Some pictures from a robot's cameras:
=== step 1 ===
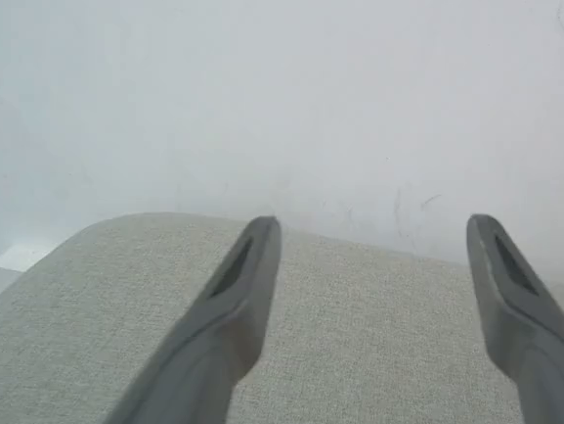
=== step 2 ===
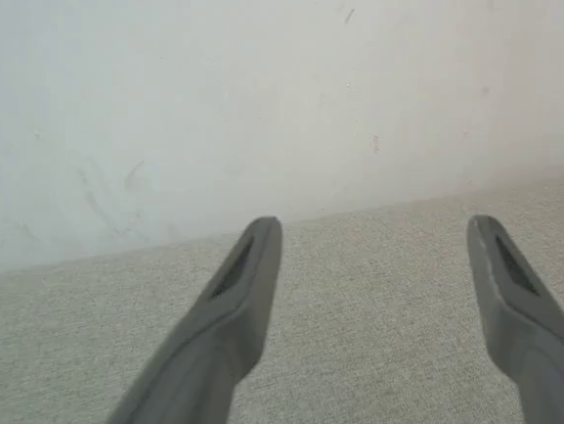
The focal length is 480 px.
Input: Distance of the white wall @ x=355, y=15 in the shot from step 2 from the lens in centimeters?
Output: 41.1
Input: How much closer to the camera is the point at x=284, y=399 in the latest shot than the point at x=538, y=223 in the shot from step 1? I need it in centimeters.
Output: 32.0
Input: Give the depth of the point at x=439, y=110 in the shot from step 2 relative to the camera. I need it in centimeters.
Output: 47.5
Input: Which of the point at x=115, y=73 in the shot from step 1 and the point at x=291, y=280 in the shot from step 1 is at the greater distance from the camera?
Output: point at x=115, y=73 in the shot from step 1
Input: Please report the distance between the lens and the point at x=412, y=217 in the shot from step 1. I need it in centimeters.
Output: 58.5
